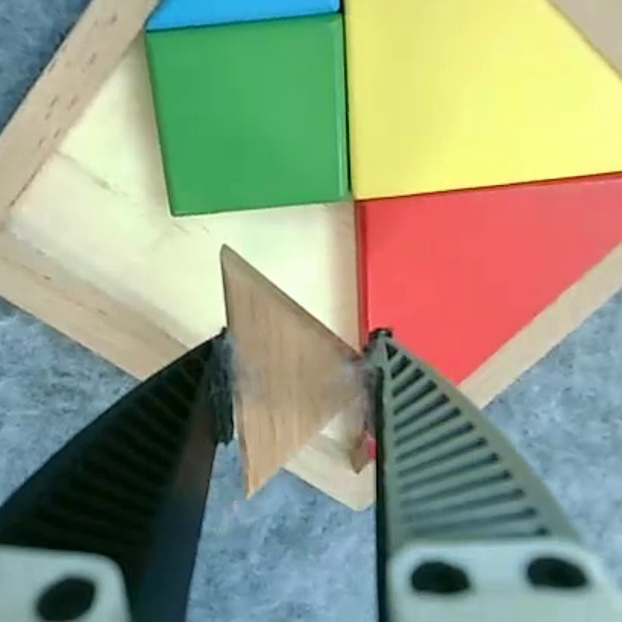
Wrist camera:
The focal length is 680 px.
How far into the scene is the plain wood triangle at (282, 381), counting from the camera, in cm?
12.0 centimetres
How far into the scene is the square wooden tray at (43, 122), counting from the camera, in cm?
12.8 centimetres
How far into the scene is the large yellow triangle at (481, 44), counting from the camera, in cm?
12.5 centimetres
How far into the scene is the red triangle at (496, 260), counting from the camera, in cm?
14.4 centimetres
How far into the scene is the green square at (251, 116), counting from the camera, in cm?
12.8 centimetres
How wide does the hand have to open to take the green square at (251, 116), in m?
0.035 metres
